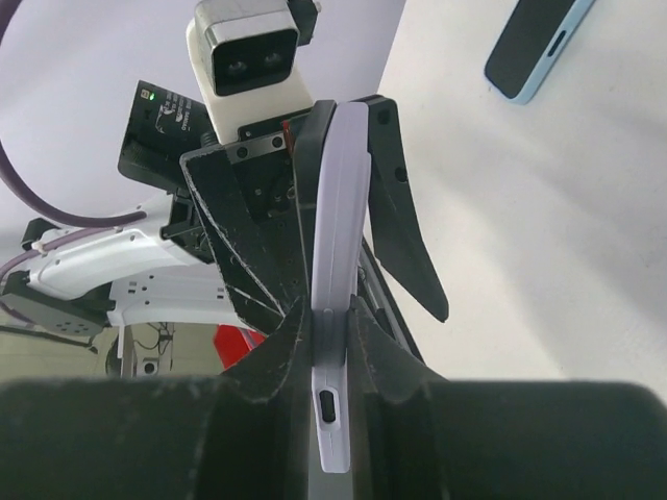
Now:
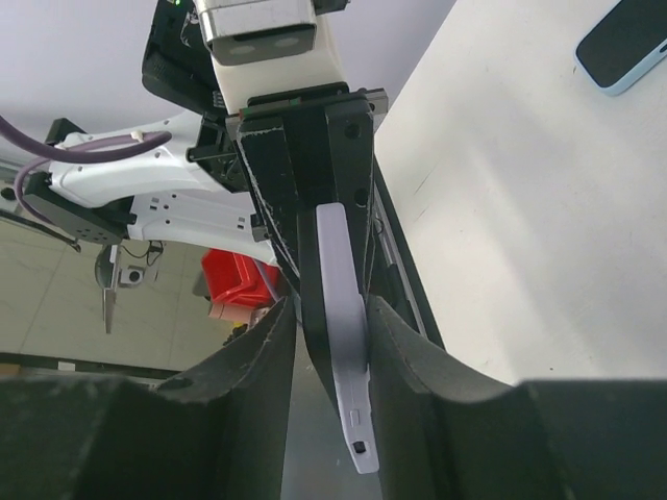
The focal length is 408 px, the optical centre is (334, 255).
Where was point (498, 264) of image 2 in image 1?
[465, 288]
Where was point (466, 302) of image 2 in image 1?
[445, 333]
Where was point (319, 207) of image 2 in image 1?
moved
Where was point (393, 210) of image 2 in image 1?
[372, 256]
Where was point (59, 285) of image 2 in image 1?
hidden
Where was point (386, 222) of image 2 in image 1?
[371, 272]
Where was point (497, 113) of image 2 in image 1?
[437, 143]
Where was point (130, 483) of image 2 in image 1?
on the gripper
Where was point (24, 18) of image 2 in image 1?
[16, 153]
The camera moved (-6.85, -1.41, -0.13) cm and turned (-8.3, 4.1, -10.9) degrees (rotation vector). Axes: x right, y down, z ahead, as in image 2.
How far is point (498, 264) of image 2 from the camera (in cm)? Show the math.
In image 1: (465, 288)
Lens distortion: small
Corrected for the turn = (465, 288) rotated by (8.3, -4.1, 10.9) degrees = (430, 250)
Shift in x = 430 - 498 = -68 px
Pixels from centre = 430 - 334 = 96 px
Depth = (focal length * move right - pixels from centre * move ahead) / shift = (408 * (-6.85) - 96 * (-0.13)) / (-68) = (-2794.8 - (-12.48)) / (-68) = -2782.32 / (-68) = 40.9 cm
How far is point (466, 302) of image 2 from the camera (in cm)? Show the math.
In image 1: (445, 333)
Lens distortion: small
Corrected for the turn = (445, 333) rotated by (8.3, -4.1, 10.9) degrees = (402, 289)
Shift in x = 402 - 466 = -64 px
Pixels from centre = 402 - 334 = 68 px
Depth = (focal length * move right - pixels from centre * move ahead) / shift = (408 * (-6.85) - 68 * (-0.13)) / (-64) = (-2794.8 - (-8.84)) / (-64) = -2785.96 / (-64) = 43.5 cm
